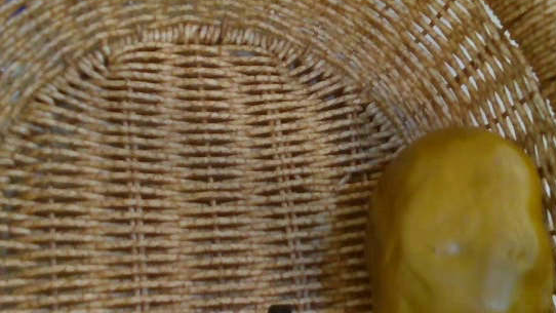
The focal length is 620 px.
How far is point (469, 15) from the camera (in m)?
0.246
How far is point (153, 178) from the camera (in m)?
0.239
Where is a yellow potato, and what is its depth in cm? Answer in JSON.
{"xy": [461, 261], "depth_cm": 19.6}
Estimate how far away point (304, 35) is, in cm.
27.0
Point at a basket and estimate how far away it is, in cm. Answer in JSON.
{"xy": [194, 126], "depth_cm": 25.1}
